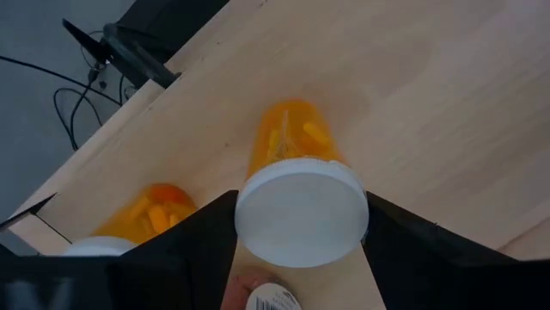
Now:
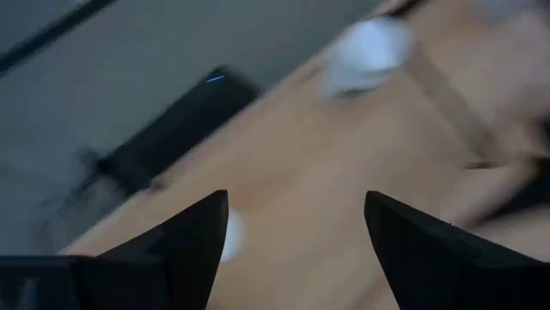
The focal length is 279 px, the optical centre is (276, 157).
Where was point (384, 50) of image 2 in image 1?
out of view
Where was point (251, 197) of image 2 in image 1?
[338, 100]
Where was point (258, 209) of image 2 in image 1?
[349, 123]
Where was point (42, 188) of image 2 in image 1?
[51, 76]
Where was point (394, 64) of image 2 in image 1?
out of view
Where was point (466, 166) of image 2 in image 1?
out of view
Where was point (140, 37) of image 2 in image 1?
out of view
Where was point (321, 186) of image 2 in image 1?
[475, 79]
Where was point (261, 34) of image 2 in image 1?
out of view
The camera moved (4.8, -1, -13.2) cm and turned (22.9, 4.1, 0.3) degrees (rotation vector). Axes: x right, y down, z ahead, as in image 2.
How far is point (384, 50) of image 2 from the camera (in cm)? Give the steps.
Same point in image 1: out of view, so can't triangulate
Depth by eye ~ 20.8 cm
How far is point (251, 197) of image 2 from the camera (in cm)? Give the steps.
Same point in image 1: (338, 100)
Lens distortion: small
Corrected for the turn = (338, 100) rotated by (-22.9, -4.1, -0.3) degrees = (317, 213)
Parallax in x = 317 - 251 = 66 px
Pixels from centre = 317 - 276 = 41 px
Depth = (focal length * move right - pixels from centre * move ahead) / parallax = (279 * 4.8 - 41 * (-13.2)) / 66 = (1339.2 - (-541.2)) / 66 = 1880.4 / 66 = 28.5 cm
